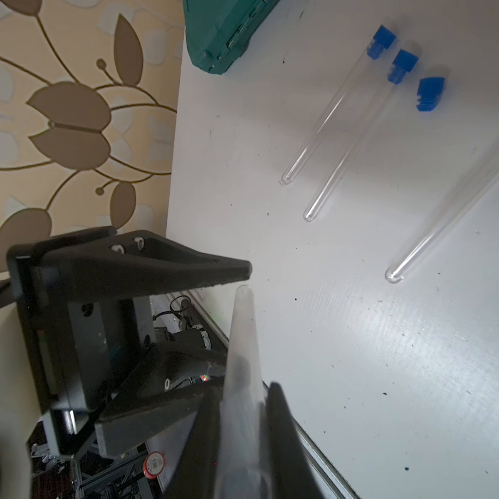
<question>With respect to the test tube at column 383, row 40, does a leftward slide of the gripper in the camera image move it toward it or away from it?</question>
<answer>away from it</answer>
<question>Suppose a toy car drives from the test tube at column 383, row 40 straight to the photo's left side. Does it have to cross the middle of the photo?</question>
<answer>yes</answer>
